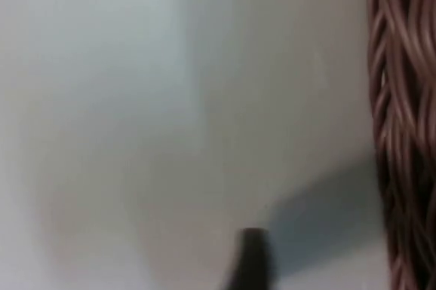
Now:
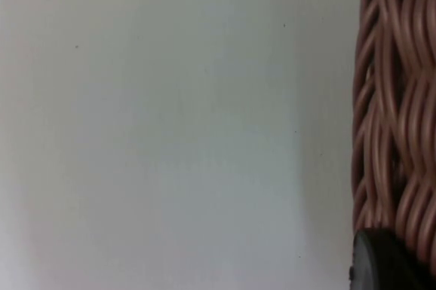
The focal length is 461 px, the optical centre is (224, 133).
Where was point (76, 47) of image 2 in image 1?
out of view
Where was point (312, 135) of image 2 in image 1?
out of view
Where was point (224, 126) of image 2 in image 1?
out of view
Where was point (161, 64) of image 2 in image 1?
out of view
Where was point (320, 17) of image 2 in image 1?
out of view
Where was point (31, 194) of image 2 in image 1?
out of view
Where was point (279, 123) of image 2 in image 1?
out of view
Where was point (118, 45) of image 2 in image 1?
out of view
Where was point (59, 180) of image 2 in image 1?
out of view
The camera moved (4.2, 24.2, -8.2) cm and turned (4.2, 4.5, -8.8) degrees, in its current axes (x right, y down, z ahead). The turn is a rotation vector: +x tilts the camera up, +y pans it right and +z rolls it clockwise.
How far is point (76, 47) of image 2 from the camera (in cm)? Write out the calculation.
Same point in image 1: out of view, so can't triangulate
Depth: about 21.4 cm
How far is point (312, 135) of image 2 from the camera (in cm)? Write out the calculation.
Same point in image 1: out of view, so can't triangulate
Depth: about 26.9 cm
